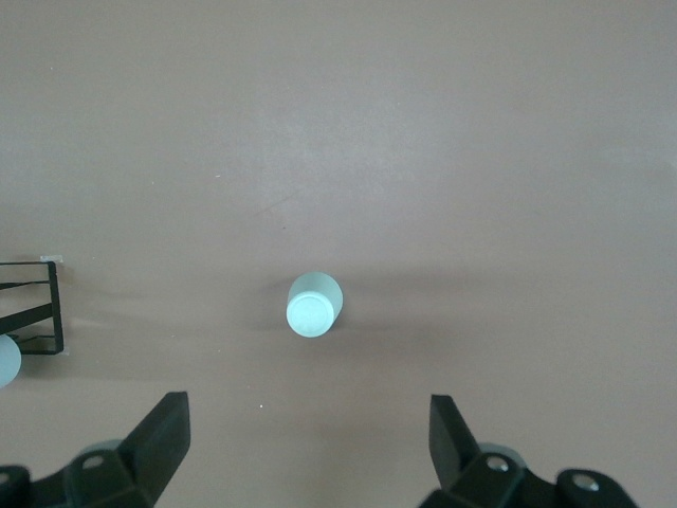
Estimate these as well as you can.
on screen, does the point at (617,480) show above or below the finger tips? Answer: Below.
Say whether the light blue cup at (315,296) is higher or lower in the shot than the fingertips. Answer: Higher.
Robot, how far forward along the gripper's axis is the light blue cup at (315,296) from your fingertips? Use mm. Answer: 311 mm.
